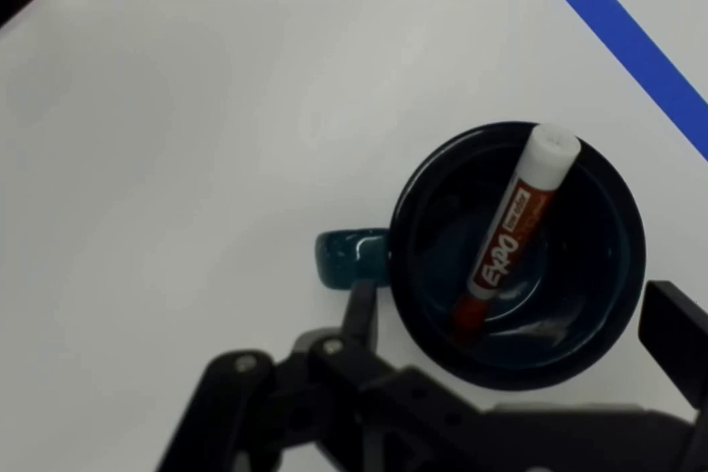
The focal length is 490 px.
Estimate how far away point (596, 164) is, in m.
0.186
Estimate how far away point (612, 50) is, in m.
0.282
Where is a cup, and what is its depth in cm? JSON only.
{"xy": [562, 306], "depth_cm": 21.6}
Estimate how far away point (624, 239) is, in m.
0.191
